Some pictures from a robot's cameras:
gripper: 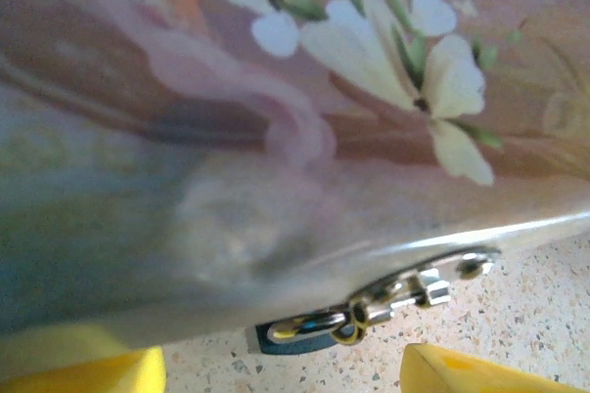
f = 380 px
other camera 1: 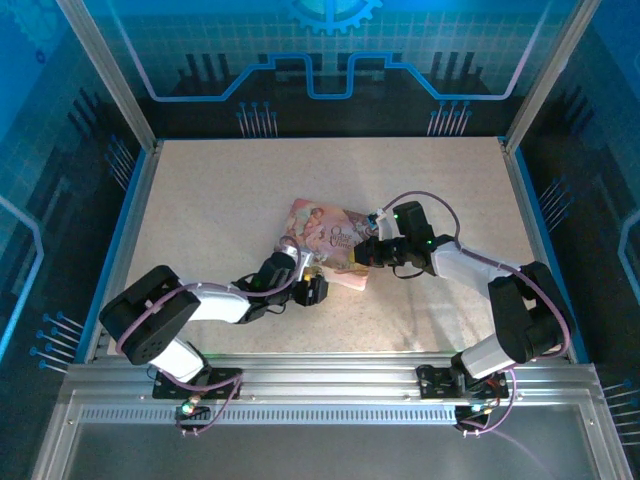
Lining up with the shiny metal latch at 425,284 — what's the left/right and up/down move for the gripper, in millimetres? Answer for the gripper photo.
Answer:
Shift 17 millimetres right and 45 millimetres up.
